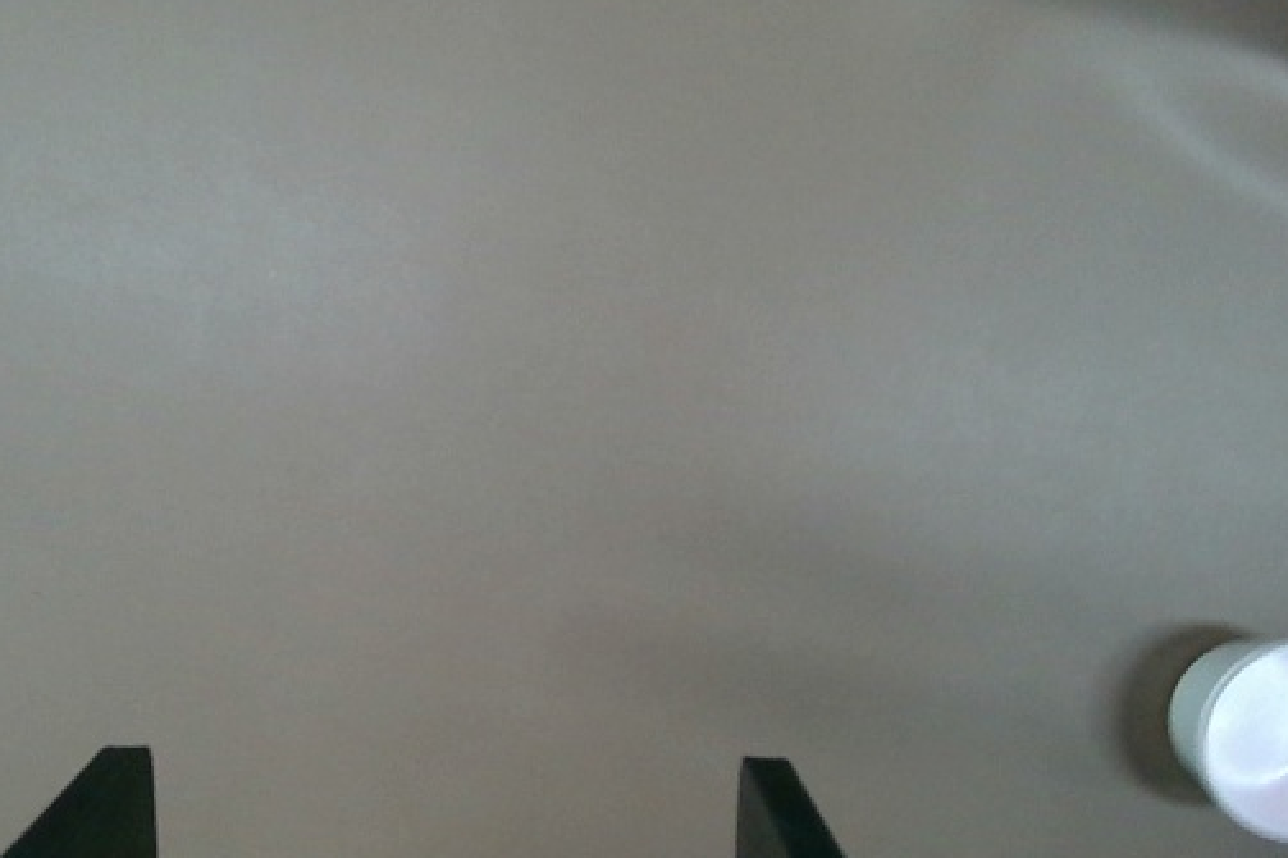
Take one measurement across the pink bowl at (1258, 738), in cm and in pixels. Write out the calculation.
Actual size ≈ 11.3 cm
Opposite edges: (1244, 641), (1244, 828)
Size in the image = 828 − 641 = 187 px
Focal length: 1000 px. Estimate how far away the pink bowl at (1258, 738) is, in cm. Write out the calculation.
Distance from the camera = focal length × actual size ÷ size in the image = 1000 × 11.3 ÷ 187 = 60.4 cm
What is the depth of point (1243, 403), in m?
0.627
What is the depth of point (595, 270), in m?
0.626
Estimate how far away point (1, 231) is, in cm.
62.8
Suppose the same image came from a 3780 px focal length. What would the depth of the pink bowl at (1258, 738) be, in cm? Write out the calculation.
Distance from the camera = focal length × actual size ÷ size in the image = 3780 × 11.3 ÷ 187 = 228.4 cm
